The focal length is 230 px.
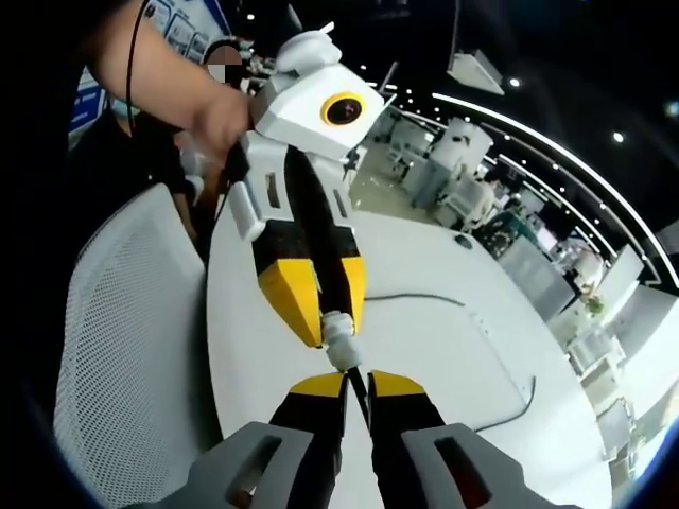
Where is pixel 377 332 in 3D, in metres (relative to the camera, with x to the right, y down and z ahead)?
(0.047, 0.118, 0.371)

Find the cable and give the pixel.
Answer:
(361, 387)

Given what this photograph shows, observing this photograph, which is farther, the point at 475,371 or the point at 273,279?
the point at 475,371

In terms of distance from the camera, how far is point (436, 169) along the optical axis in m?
3.215

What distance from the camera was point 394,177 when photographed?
4343 mm

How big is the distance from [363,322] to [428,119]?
5.926 meters

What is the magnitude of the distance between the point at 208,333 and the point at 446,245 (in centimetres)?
82.7

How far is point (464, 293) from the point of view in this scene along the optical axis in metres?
0.597

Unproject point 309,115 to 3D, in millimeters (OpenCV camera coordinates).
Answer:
(-22, -81, 101)

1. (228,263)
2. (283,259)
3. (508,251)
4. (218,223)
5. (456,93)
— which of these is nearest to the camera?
(283,259)

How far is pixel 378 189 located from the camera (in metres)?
3.600

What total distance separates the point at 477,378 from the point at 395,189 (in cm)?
400.3

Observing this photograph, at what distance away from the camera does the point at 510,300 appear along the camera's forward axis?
72.2 centimetres

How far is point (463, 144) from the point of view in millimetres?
3018

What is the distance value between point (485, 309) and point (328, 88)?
691 mm

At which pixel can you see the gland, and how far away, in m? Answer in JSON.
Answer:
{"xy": [340, 337], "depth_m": 0.113}

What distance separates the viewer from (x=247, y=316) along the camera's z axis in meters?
0.294

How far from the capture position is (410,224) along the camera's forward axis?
0.822 m

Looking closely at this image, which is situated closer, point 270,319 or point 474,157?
point 270,319
